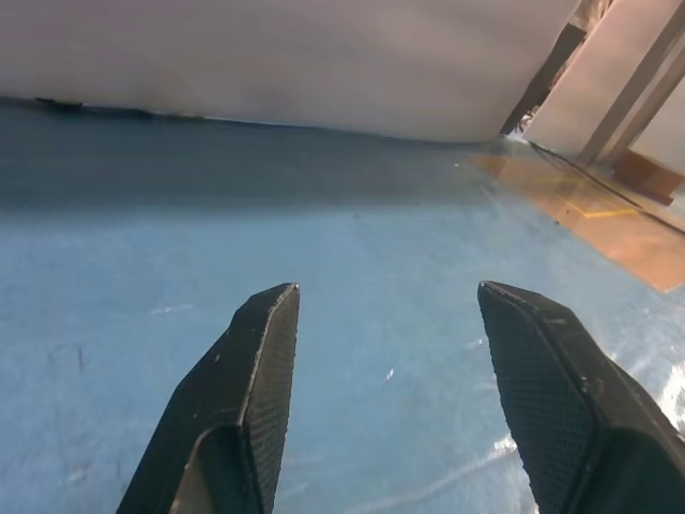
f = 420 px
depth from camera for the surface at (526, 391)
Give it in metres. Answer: 0.081 m
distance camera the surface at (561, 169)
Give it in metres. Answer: 0.839 m
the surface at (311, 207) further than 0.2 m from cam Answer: yep
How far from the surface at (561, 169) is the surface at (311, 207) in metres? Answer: 0.661 m
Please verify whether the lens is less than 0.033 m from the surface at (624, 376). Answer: nope
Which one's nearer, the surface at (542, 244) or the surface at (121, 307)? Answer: the surface at (121, 307)
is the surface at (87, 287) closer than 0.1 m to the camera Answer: nope
